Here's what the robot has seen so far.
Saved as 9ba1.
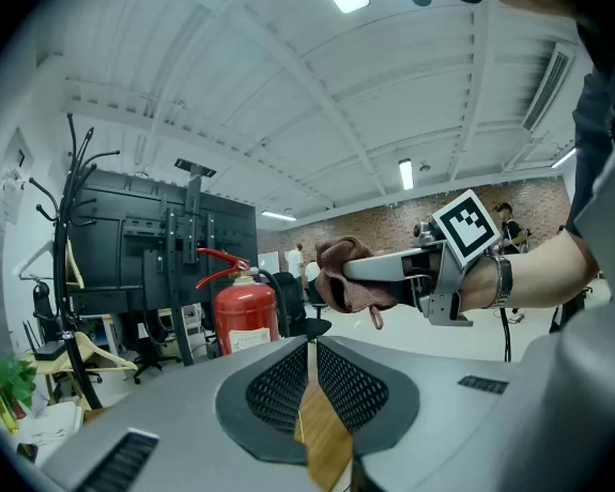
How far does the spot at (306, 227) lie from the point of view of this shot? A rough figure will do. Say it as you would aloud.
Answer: seventeen feet
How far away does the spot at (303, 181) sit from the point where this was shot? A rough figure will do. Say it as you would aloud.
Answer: eleven feet
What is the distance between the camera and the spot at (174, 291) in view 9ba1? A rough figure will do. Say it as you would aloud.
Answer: two feet
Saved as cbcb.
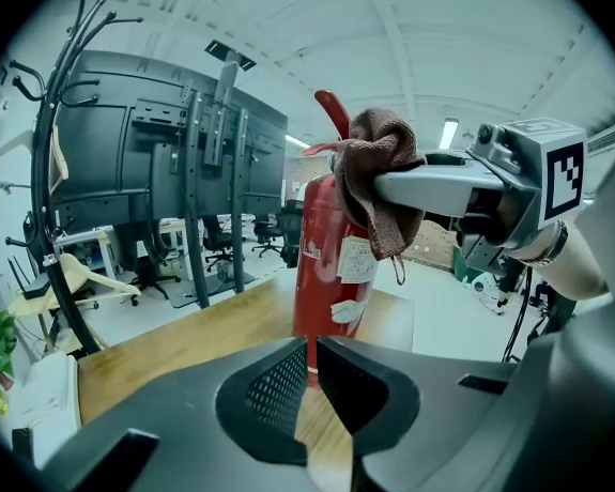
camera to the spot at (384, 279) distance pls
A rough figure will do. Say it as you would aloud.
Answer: eight feet
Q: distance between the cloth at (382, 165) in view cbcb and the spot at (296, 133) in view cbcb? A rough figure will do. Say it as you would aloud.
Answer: fifteen feet
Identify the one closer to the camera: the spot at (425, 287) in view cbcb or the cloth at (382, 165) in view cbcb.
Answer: the cloth at (382, 165) in view cbcb
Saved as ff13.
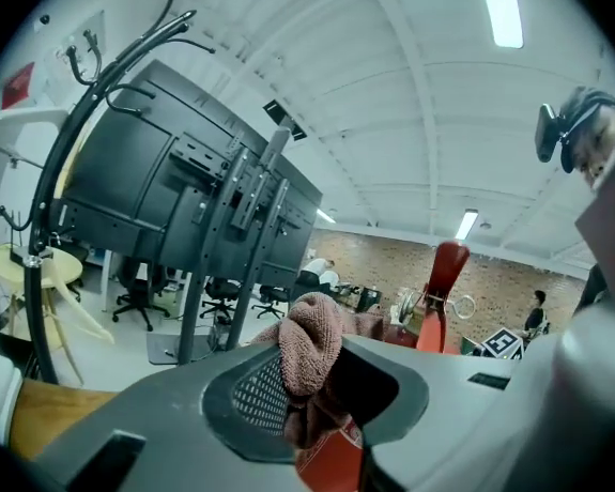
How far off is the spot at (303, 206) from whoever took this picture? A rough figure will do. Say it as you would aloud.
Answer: three feet
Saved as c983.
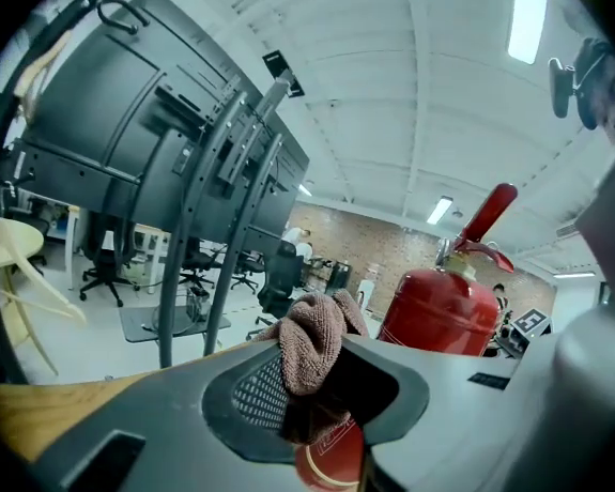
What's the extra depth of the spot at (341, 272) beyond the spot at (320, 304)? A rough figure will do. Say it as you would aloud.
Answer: twelve feet
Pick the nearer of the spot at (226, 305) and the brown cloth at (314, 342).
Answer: the brown cloth at (314, 342)
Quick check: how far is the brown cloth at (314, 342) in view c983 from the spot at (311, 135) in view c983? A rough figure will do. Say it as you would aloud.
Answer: nine feet
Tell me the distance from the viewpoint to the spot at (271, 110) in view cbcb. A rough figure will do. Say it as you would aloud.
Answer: three feet
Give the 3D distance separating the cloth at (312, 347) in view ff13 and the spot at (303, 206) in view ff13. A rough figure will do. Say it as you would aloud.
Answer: three feet
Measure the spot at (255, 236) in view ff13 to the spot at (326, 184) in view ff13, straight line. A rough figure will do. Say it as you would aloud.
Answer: ten feet
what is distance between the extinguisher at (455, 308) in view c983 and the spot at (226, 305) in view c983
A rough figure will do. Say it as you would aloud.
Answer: eight feet
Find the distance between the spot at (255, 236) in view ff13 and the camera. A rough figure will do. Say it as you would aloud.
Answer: two feet
